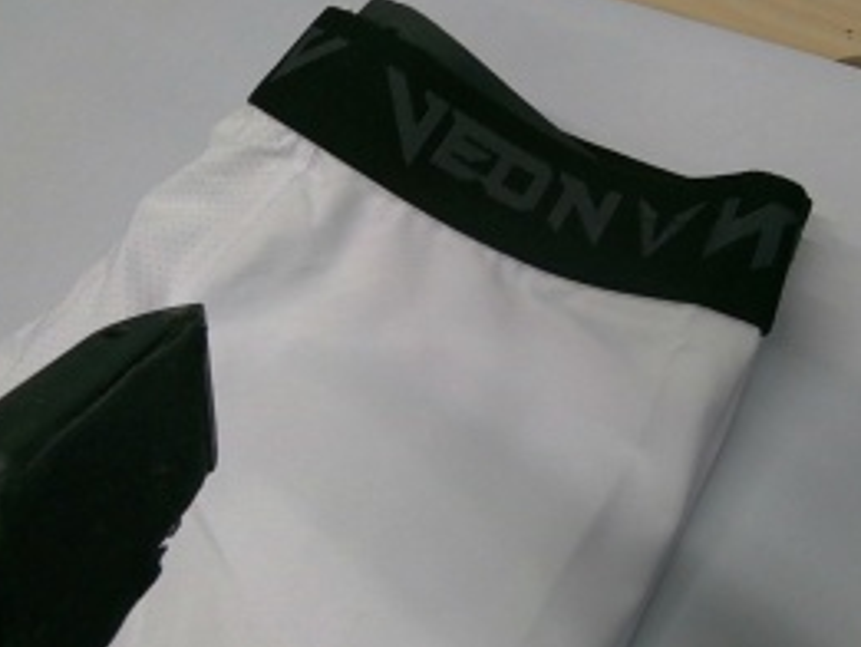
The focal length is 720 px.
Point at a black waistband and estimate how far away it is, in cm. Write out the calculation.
Pixel: (377, 87)
Edge pixels: (288, 56), (782, 277)
Apparent size = √((782 − 288)² + (277 − 56)²) = 541 px
True size ≈ 13.9 cm
Distance from the camera = focal length × true size / apparent size = 720 × 13.9 / 541 = 18.5 cm
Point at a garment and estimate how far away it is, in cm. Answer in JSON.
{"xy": [489, 295], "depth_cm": 17.7}
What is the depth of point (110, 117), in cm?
27.6
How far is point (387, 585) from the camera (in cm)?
15.4
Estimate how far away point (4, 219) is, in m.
0.25
